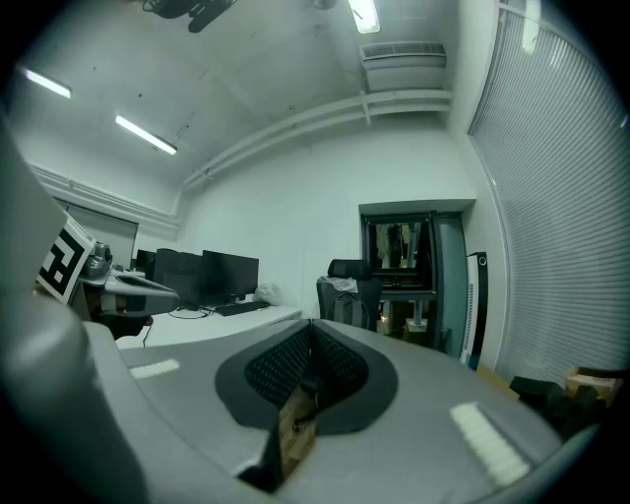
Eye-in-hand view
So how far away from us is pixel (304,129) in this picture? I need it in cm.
That's 153.0 centimeters.
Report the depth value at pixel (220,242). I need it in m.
Roughly 2.166 meters from the viewpoint.
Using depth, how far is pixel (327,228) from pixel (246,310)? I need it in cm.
Roughly 103.7 centimeters in a straight line.
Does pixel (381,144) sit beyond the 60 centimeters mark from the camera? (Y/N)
Y
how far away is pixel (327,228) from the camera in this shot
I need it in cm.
I'd estimate 146.9 centimeters.
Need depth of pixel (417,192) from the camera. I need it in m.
Close to 1.161 meters.
